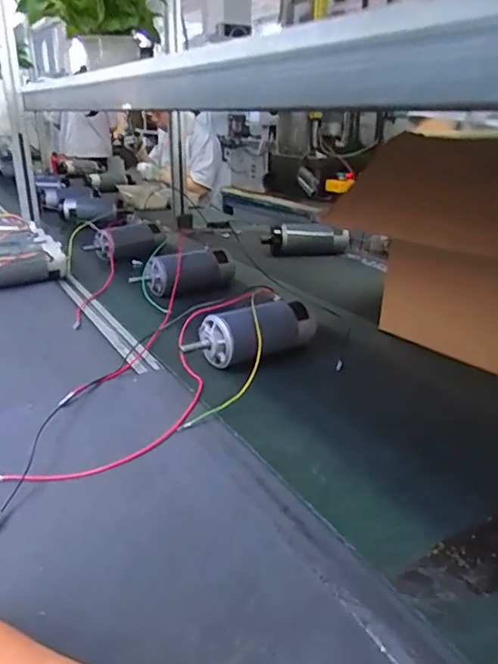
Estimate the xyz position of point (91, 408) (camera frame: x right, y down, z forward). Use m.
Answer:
(-0.205, 0.100, 0.689)

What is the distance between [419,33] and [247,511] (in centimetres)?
41.3

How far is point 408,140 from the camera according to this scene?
0.82 metres

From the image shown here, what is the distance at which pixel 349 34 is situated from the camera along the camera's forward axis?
36.1cm

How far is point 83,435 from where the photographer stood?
2.072 ft

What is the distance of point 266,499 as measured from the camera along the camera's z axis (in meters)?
0.53

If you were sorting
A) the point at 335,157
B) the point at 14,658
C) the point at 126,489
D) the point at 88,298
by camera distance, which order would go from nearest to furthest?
1. the point at 14,658
2. the point at 126,489
3. the point at 88,298
4. the point at 335,157

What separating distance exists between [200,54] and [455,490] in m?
0.52

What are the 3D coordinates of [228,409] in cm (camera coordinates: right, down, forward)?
(-2.7, 10.1, 68.9)

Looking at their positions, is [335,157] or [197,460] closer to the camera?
[197,460]

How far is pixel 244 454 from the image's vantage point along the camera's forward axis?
1.962 feet

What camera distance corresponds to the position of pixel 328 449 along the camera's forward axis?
616mm

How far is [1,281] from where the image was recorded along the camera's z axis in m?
1.16

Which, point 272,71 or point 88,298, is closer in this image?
point 272,71

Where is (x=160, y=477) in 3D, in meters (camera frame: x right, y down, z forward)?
(-0.094, 0.155, 0.561)

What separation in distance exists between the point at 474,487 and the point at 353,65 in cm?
43.3

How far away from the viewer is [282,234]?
1473 millimetres

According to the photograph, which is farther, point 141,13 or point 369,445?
point 141,13

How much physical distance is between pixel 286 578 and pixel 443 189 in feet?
1.76

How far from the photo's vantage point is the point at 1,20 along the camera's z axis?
50.50 inches

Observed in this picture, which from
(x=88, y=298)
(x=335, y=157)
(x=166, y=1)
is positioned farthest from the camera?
(x=335, y=157)

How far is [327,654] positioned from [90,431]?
14.91 inches

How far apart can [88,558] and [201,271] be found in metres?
0.83
